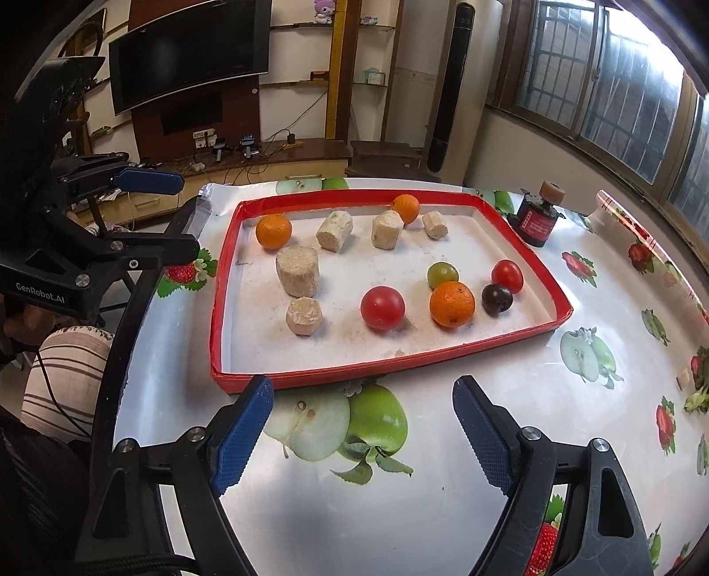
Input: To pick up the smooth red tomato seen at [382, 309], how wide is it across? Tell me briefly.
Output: The smooth red tomato seen at [382, 309] is approximately 31 mm in width.
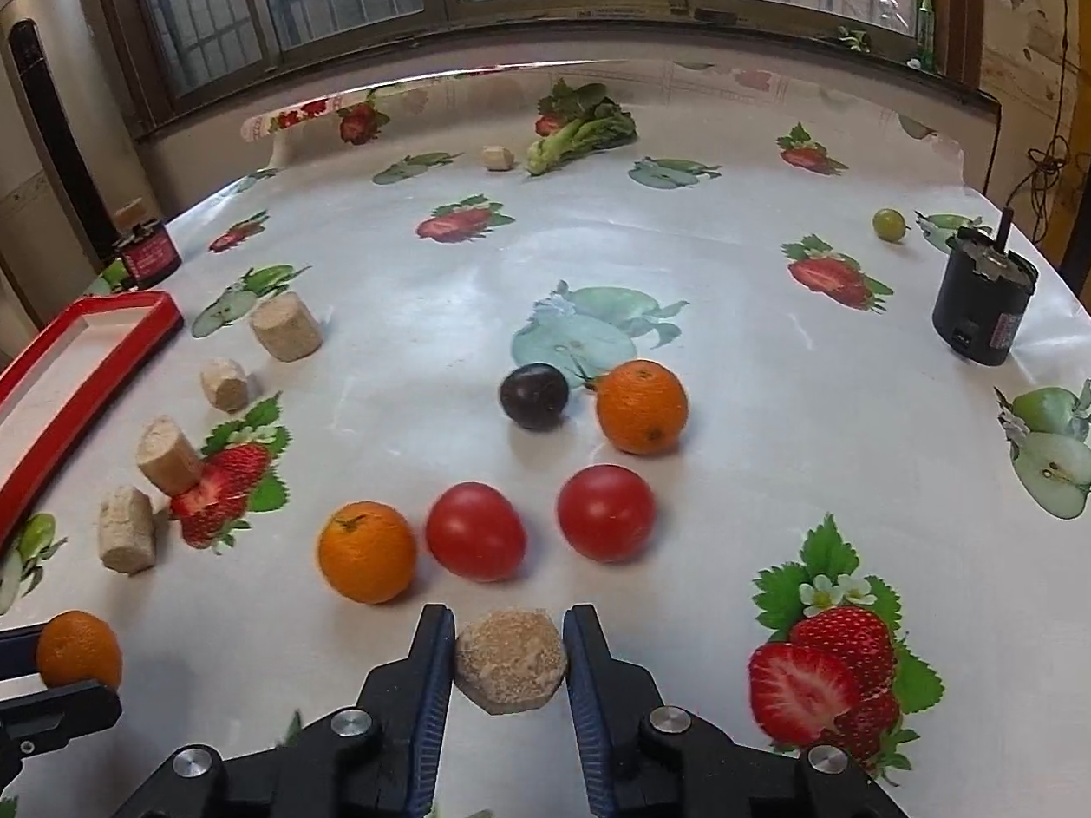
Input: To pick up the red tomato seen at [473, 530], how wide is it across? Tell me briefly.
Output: The red tomato seen at [473, 530] is approximately 34 mm in width.
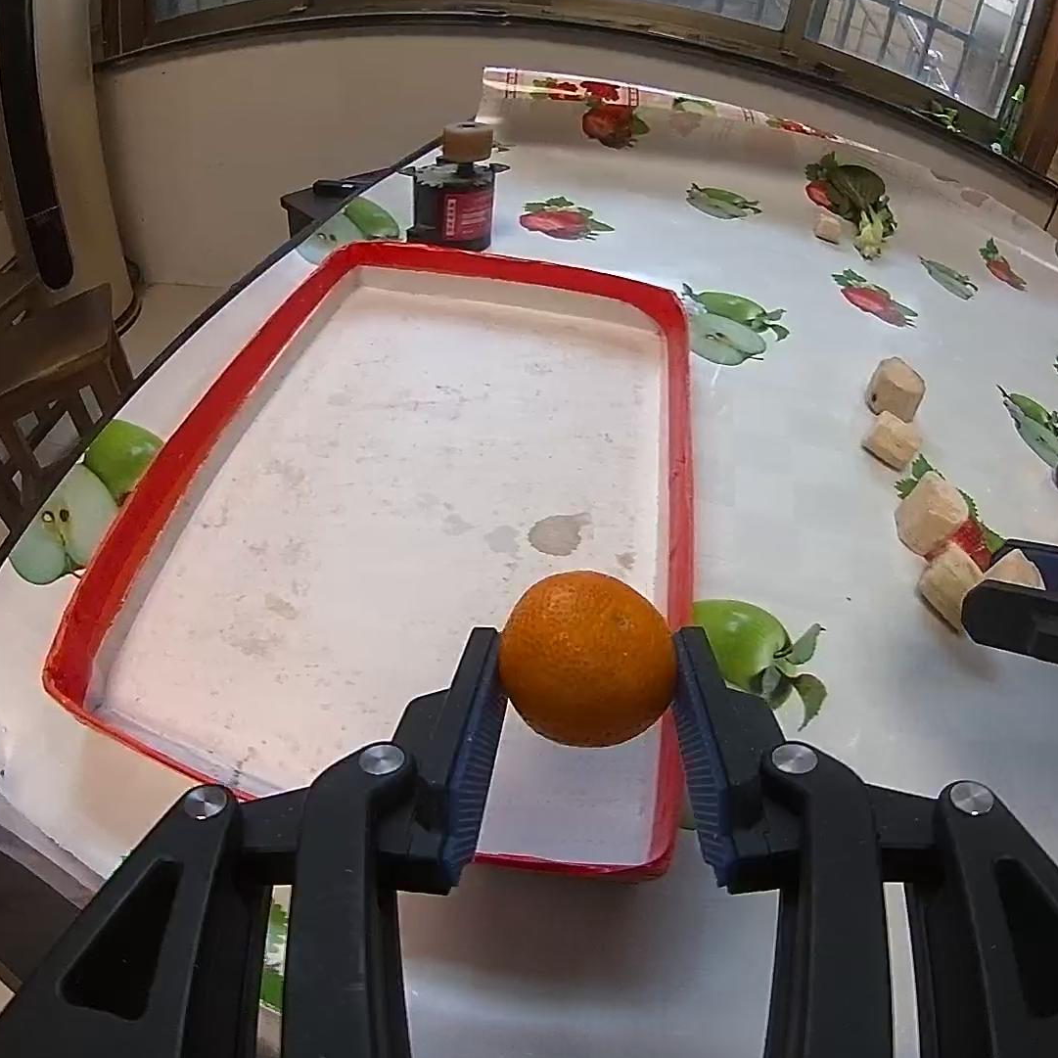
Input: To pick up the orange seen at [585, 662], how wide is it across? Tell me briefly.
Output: The orange seen at [585, 662] is approximately 33 mm in width.
